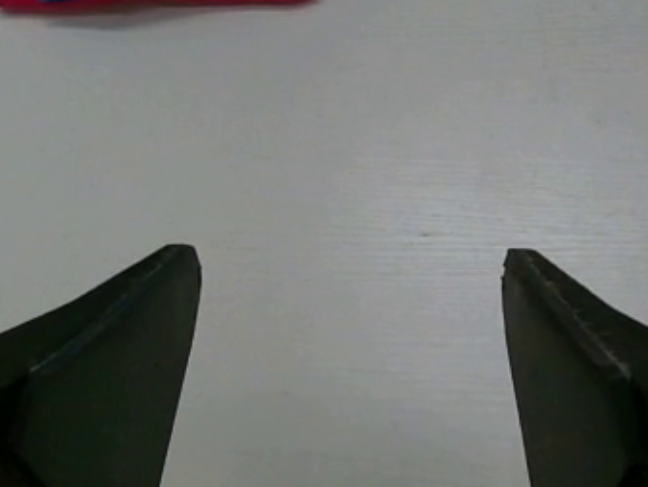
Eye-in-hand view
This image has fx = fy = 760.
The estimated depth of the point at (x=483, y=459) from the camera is 376 millimeters.
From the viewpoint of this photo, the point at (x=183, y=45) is 461 millimeters away.
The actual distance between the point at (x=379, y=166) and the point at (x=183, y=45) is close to 147 millimeters.
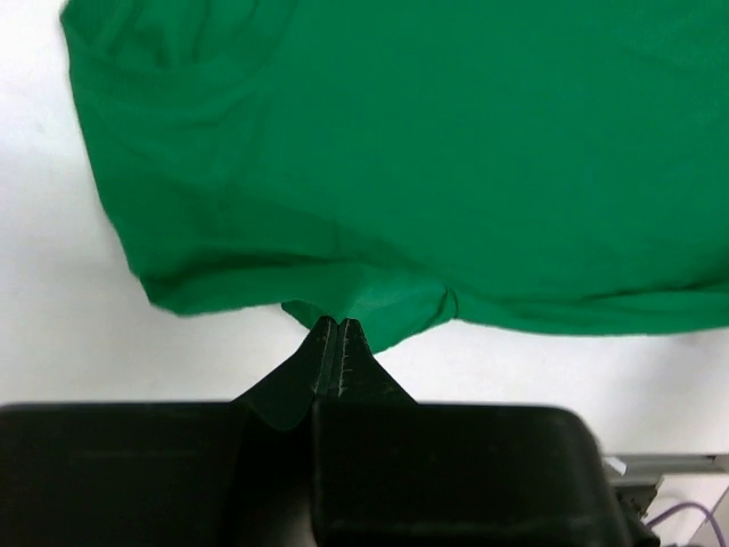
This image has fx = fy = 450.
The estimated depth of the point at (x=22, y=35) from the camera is 201 millimeters.
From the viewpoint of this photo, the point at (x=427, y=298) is 337 millimeters away.
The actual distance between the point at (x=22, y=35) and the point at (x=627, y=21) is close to 358 millimeters.
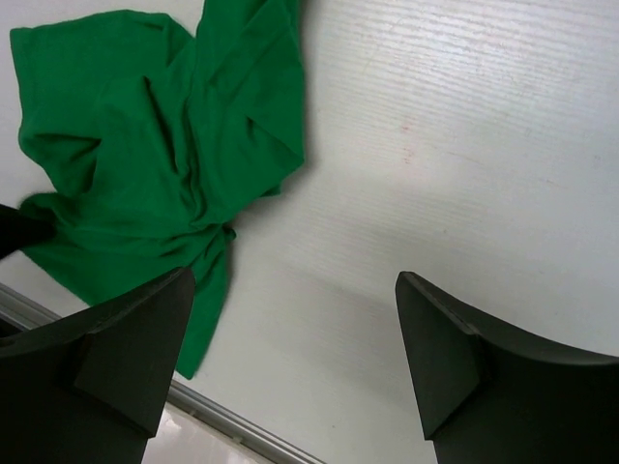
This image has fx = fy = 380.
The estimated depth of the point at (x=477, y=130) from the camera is 248 millimeters.
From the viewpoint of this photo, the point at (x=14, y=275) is 470 millimeters away.
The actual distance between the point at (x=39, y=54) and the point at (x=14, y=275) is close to 269 millimeters.
